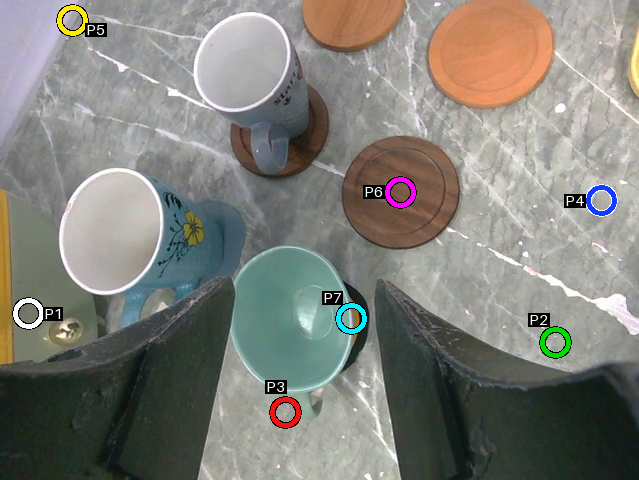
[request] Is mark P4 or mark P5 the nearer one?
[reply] mark P4
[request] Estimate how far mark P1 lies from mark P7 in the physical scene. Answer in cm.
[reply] 23.9
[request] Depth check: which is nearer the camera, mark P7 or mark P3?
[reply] mark P7
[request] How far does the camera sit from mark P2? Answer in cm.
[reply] 26.9
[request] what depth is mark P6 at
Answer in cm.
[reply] 30.4
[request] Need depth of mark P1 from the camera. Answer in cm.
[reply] 28.5
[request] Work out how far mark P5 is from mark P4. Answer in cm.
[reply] 54.0
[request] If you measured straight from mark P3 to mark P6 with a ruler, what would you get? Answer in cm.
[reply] 19.8
